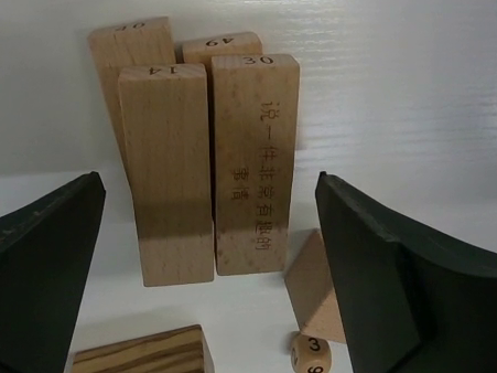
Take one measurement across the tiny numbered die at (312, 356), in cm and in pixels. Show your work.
Physical span ~ 1.8 cm
Edge pixels: (291, 356), (331, 356)
Span in the image = 331 - 291 = 40 px
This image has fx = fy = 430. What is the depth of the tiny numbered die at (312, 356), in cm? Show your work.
Depth = focal length * physical span / span in the image = 430 * 1.8 / 40 = 19.4 cm
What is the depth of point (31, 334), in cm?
9.4
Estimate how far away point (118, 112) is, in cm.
13.8
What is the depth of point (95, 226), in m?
0.139
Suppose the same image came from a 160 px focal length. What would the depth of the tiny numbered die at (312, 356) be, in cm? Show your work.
Depth = focal length * physical span / span in the image = 160 * 1.8 / 40 = 7.2 cm
